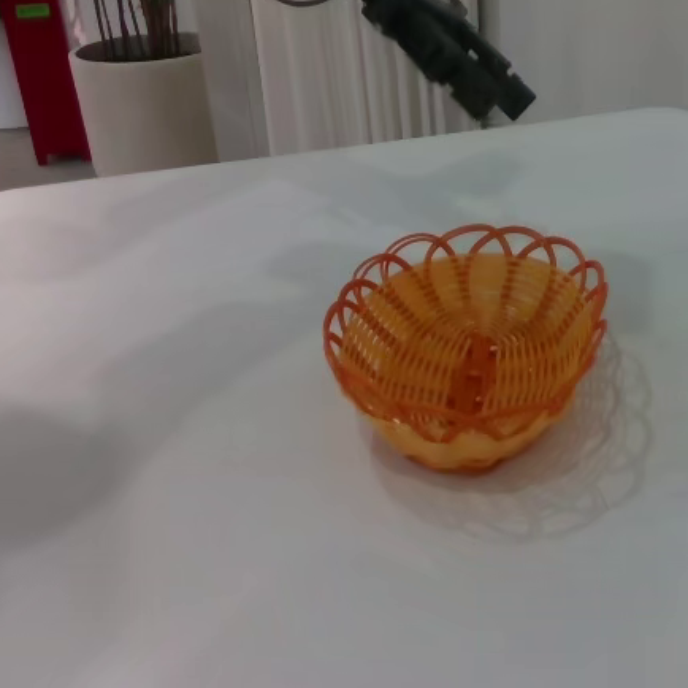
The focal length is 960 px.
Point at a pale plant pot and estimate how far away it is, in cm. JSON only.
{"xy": [145, 110], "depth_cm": 193.9}
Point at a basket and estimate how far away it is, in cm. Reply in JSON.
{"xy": [471, 374], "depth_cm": 45.2}
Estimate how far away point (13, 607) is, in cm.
34.0
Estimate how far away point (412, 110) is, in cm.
194.7
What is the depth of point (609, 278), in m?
0.566
